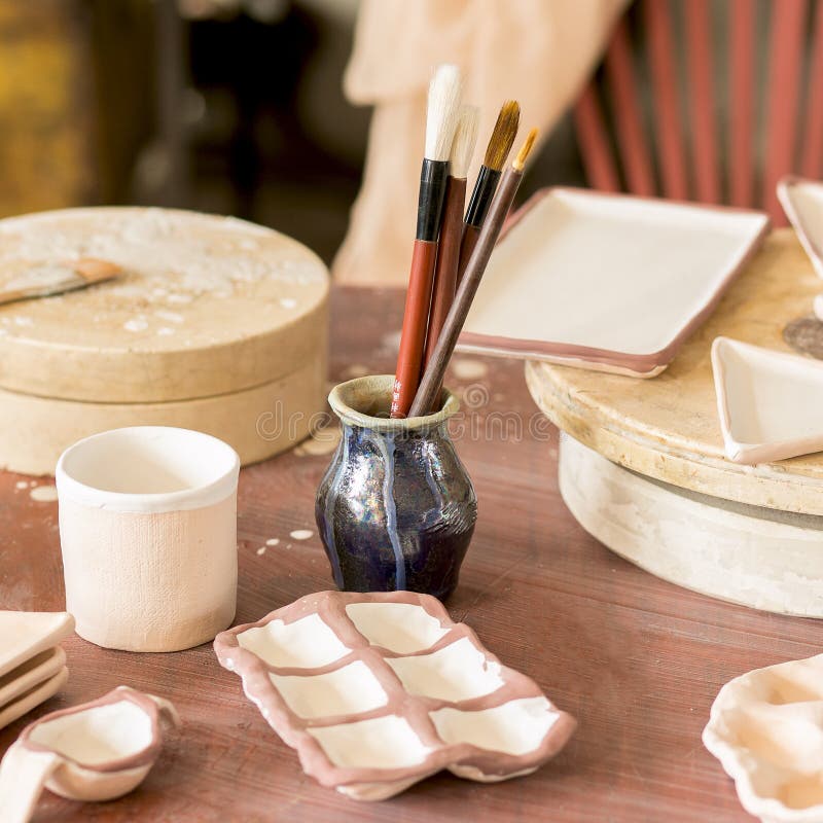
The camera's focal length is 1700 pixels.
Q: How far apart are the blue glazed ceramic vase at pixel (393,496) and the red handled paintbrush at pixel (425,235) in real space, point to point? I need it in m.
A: 0.117
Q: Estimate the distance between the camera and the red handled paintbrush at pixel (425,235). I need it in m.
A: 0.752
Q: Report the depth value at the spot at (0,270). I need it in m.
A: 0.951
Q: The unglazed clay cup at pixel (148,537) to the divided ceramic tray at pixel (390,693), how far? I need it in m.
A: 0.123
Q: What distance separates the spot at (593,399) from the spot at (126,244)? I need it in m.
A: 0.335
